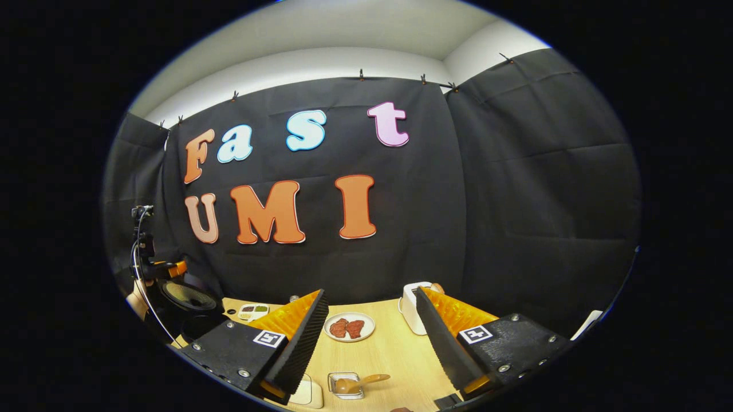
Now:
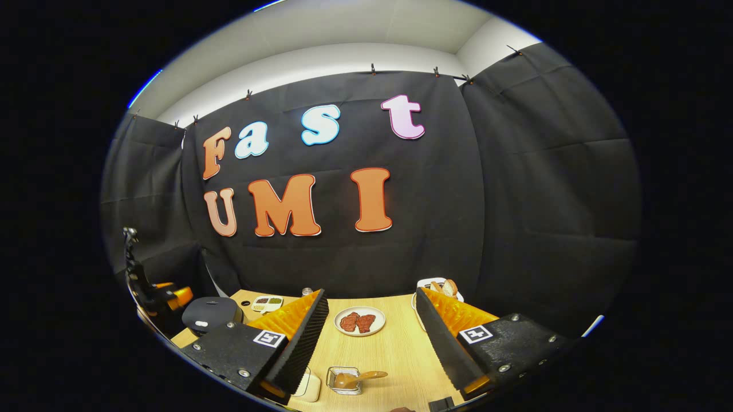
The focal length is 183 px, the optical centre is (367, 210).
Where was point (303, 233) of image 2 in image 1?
[287, 240]
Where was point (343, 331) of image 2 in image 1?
[334, 337]
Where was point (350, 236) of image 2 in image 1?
[334, 243]
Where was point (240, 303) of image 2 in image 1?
[227, 311]
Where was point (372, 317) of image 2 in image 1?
[361, 322]
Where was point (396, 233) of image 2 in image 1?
[380, 240]
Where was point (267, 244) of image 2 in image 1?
[249, 251]
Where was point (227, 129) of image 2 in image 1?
[210, 131]
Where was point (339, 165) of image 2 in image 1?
[323, 172]
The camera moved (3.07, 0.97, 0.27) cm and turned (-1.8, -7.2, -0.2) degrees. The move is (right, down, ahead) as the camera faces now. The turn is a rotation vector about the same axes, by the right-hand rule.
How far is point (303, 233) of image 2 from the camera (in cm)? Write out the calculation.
Same point in image 1: (287, 240)
Lens distortion: too large to triangulate
Depth ≈ 80.2 cm
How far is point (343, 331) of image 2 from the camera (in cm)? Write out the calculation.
Same point in image 1: (334, 337)
Lens distortion: too large to triangulate
Depth ≈ 52.6 cm
